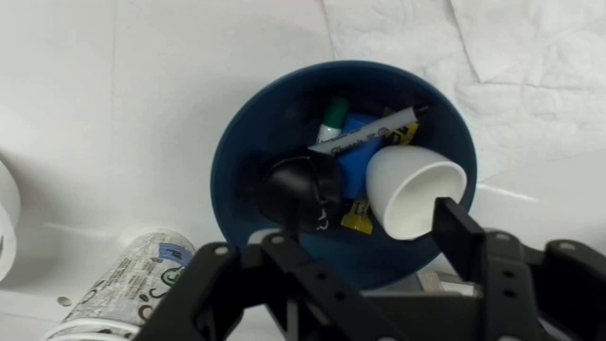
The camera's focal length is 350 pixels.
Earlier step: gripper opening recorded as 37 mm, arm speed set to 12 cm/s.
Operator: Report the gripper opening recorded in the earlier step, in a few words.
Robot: 37 mm
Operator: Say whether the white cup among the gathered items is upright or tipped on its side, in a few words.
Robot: tipped on its side
Operator: The surface at (413,204) — depth?
Robot: Roughly 24.2 centimetres
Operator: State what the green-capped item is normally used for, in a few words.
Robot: writing or drawing
Operator: Would the surface at (256,69) be more than 44 centimetres from the camera in this shot? Answer yes or no.
Robot: No
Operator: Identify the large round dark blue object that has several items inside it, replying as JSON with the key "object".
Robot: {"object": "bowl"}
